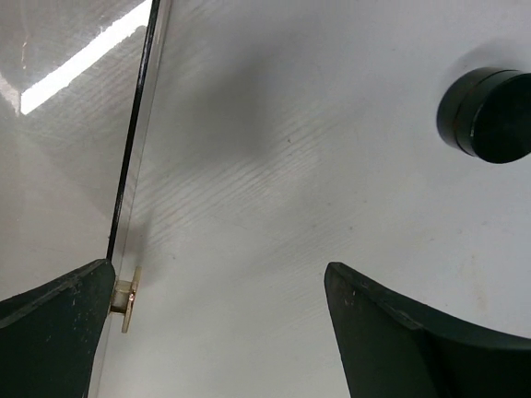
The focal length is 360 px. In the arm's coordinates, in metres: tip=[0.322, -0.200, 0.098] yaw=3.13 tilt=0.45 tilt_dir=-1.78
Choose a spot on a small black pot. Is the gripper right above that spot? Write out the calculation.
Small black pot: pixel (485, 111)
Where the gripper would land: (211, 200)
Offset right in the picture ≈ 0.136 m
Offset up in the picture ≈ 0.057 m
Picture right, in the arm's axes = (cos(yaw), sin(yaw)) = (cos(3.13), sin(3.13)) = (-1.000, 0.012)
Picture up, in the arm's axes = (-sin(yaw), cos(yaw)) = (-0.012, -1.000)
Move = offset right × picture right + offset up × picture up = 0.136 × (-1.000, 0.012) + 0.057 × (-0.012, -1.000) = (-0.137, -0.055) m
New position = tip + move = (0.322, -0.200) + (-0.137, -0.055) = (0.185, -0.255) m
Length of the move = √((-0.137)² + (-0.055)²) = 0.148 m
Lined up (within 0.02 m)? 0.148 ≥ 0.02, so no
